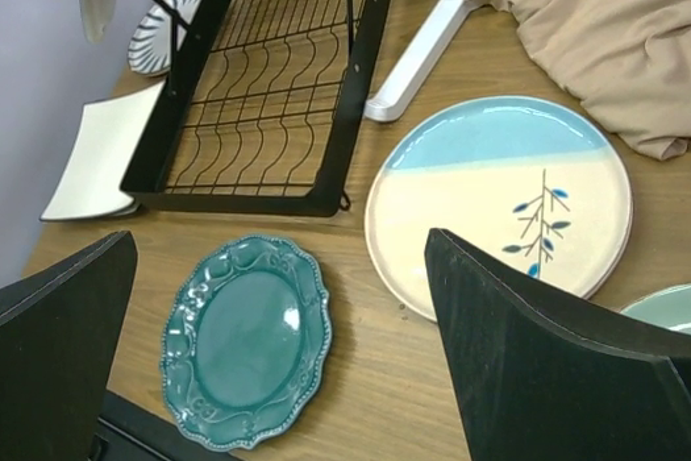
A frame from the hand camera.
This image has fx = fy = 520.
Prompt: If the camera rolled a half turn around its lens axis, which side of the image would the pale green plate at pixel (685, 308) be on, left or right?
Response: Left.

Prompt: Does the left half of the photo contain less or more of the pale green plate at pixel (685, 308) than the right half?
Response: Less.

